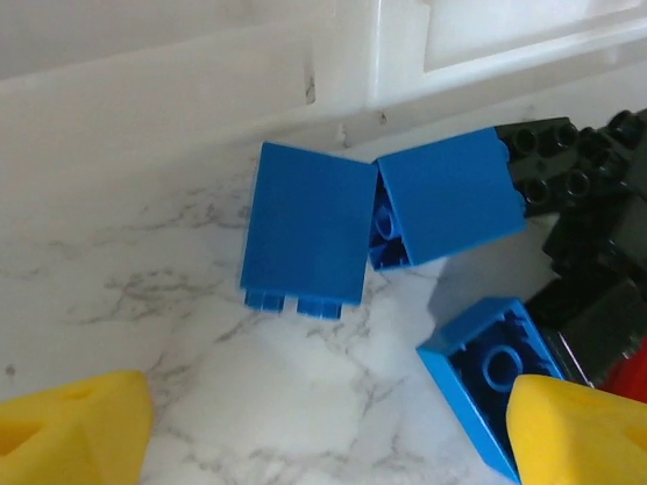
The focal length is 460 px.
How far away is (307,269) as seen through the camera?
11.6cm

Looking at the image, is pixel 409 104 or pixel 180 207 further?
pixel 409 104

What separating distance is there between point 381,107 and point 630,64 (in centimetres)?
11.4

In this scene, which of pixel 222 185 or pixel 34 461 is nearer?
pixel 34 461

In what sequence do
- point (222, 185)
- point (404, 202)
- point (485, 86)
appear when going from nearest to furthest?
point (404, 202)
point (222, 185)
point (485, 86)

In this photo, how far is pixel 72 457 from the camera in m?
0.068

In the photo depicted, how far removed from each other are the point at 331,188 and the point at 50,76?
0.091 meters

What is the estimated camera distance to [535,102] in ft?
0.575

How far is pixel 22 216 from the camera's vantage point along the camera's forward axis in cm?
13.1

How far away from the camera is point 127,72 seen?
0.141 meters

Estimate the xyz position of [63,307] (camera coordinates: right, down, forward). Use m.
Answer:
(-0.075, 0.019, 0.130)

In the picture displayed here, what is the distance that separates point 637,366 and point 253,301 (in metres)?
0.131

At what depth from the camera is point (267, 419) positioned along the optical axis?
0.140 metres

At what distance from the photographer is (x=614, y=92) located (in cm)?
18.5

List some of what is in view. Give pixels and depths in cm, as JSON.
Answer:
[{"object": "upturned blue brick", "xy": [484, 373], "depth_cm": 13.5}, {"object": "tray wall", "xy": [478, 36], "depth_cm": 17.1}]

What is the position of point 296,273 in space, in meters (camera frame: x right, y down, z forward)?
(-0.007, 0.008, 0.115)

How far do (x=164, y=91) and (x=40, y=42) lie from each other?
1.45 inches

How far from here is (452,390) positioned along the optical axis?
0.139 meters
